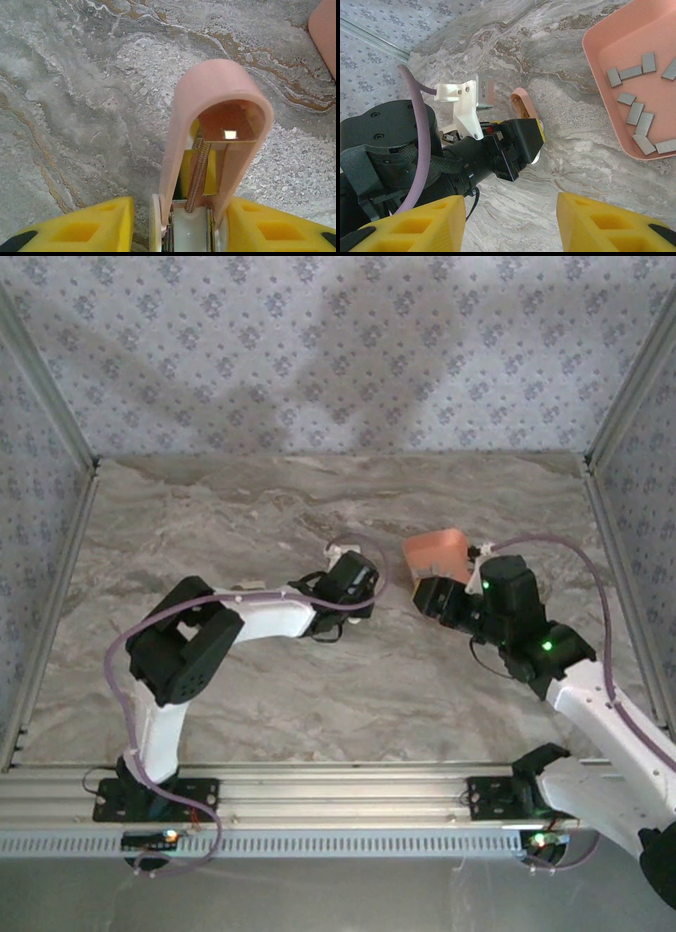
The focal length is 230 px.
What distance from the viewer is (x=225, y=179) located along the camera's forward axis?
7.2cm

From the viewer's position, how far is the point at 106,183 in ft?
0.342

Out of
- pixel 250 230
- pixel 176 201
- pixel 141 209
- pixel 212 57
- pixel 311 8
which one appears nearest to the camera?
pixel 250 230

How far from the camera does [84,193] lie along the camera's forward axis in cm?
10.2

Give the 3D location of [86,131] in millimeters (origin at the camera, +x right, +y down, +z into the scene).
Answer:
(-38, 2, 108)

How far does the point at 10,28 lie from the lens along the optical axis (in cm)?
11.3

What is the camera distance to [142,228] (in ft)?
0.336

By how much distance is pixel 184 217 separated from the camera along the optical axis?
3.39 inches

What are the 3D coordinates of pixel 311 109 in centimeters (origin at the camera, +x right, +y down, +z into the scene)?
(8.4, -1.0, 13.1)

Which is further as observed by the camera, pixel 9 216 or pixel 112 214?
pixel 9 216

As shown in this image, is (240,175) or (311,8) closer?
(240,175)

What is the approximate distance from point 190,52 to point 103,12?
5.1 centimetres

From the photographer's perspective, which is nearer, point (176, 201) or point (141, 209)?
point (176, 201)

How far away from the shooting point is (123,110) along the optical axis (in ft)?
0.370

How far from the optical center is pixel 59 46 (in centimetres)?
11.5

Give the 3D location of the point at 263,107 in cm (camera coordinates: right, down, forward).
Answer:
(2.1, -0.4, 5.0)

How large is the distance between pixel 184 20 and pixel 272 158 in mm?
90

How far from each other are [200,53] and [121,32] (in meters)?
0.044

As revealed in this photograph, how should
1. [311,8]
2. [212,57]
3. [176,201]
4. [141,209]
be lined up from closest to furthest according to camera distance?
[176,201] → [141,209] → [212,57] → [311,8]

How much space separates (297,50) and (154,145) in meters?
0.107

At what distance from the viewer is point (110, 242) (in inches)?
2.55

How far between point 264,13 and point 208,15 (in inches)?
1.50

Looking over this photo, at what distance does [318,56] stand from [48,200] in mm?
169
